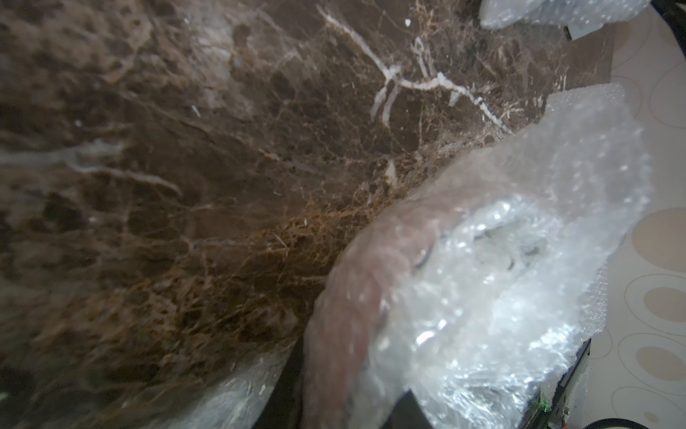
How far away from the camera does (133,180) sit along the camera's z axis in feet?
0.24

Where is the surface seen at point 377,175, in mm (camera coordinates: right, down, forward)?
(20, -19, 129)

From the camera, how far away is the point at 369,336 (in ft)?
0.18

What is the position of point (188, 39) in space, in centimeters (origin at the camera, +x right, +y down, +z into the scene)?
(-4.9, -5.3, 7.8)

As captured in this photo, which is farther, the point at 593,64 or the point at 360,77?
the point at 593,64

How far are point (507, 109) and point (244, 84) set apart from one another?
0.713ft

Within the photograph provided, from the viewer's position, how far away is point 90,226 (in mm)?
69

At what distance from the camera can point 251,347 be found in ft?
0.33

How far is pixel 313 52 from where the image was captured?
0.337 ft

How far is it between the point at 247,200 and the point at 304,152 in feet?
0.10

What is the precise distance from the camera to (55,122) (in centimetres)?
6.4

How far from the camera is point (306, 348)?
85 millimetres

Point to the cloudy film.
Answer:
(483,278)

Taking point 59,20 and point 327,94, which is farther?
point 327,94

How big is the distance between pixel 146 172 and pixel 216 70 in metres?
0.04

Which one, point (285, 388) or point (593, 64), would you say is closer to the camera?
point (285, 388)

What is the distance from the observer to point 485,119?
186mm

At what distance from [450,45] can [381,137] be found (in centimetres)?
8.3
